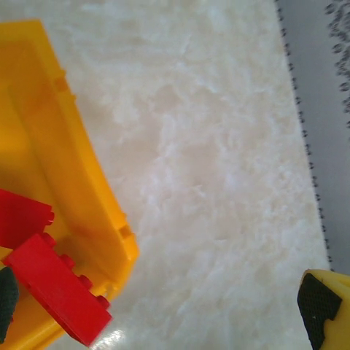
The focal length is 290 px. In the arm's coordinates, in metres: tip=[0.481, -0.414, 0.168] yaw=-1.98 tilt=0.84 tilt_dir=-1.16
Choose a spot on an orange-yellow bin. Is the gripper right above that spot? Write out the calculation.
Orange-yellow bin: pixel (71, 161)
Where the gripper would land: (67, 253)
Offset right in the image ≈ 0.001 m
Offset up in the image ≈ 0.053 m
Image right, in the arm's axes = (cos(yaw), sin(yaw)) = (cos(-1.98), sin(-1.98)) = (-0.398, -0.917)
Image up, in the arm's axes = (-sin(yaw), cos(yaw)) = (0.917, -0.398)
Move = offset right × image right + offset up × image up = 0.001 × (-0.398, -0.917) + 0.053 × (0.917, -0.398) = (0.048, -0.022) m
Goal = tip + move = (0.481, -0.414) + (0.048, -0.022) = (0.529, -0.436) m
Distance to move = √(0.048² + (-0.022)²) = 0.053 m
Lined up (within 0.02 m)? 0.053 ≥ 0.02, so no
